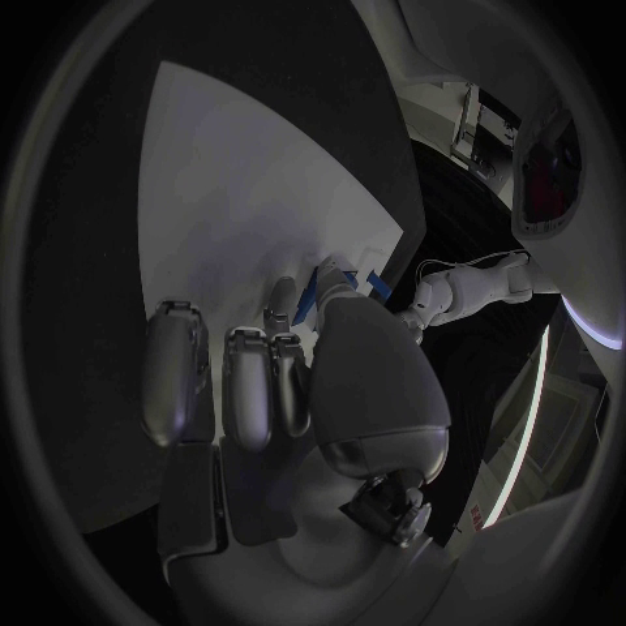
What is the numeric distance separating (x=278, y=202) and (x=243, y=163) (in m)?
0.031

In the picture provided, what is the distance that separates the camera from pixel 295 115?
0.238 ft

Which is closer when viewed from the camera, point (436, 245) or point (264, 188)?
point (264, 188)

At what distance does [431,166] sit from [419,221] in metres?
1.051

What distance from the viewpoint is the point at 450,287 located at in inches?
15.80

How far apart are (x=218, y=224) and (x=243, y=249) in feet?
0.070

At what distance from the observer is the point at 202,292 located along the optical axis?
9.1 cm

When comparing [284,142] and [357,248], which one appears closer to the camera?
[284,142]

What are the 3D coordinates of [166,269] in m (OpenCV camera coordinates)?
(-0.069, -0.017, 0.068)

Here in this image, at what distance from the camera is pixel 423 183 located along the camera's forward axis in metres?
1.004

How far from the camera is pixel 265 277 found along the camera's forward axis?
0.407 ft

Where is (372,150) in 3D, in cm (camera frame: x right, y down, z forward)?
(5.9, -12.0, 13.0)

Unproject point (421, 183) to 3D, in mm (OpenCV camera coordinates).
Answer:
(837, -764, 1008)

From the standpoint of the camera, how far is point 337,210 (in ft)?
0.464

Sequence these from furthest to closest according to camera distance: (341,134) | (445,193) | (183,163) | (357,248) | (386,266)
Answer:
(445,193), (386,266), (357,248), (341,134), (183,163)

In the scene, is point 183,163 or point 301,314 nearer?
point 183,163

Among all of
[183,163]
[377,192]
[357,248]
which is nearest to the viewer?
[183,163]

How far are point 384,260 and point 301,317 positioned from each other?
0.227 meters

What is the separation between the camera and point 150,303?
0.226ft

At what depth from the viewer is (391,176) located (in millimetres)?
178

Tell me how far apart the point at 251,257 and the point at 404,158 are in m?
0.225

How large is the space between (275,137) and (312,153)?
0.029 metres

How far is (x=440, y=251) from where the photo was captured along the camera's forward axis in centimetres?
105.4
